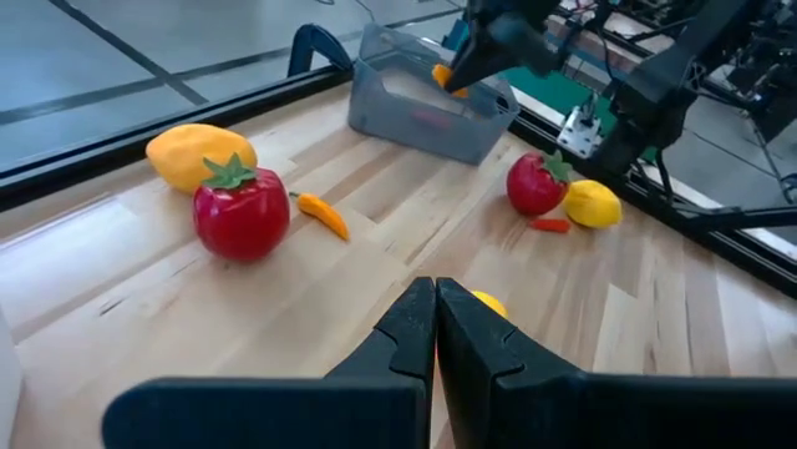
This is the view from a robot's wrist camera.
The width of the red round fruit near [538, 172] is 6.3 cm.
From where the picture was taken, the yellow fruit near [192, 142] is about 29.6 cm away.
The z-distance from the camera to the grey bin near [405, 111] is 45.2 cm.
